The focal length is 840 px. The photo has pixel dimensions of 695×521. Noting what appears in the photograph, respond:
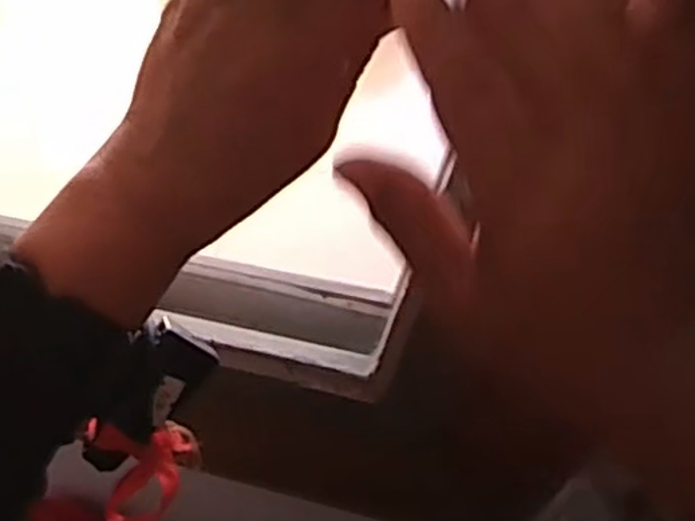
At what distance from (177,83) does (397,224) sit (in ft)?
0.34

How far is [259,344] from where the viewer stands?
53.3 cm

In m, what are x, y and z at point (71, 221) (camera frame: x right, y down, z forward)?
(-0.109, -0.016, 0.318)

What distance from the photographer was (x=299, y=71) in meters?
0.31

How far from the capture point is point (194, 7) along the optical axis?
12.46 inches

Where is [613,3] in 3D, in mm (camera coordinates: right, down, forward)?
(71, -72, 277)

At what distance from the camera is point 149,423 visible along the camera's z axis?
35.5 centimetres

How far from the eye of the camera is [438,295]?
0.28 metres

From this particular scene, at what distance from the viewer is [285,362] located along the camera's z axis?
0.53m

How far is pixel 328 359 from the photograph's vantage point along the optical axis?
0.53m

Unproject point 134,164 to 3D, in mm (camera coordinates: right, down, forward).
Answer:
(-83, -37, 321)

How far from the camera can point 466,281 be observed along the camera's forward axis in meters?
0.28

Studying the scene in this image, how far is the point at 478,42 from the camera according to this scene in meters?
0.26
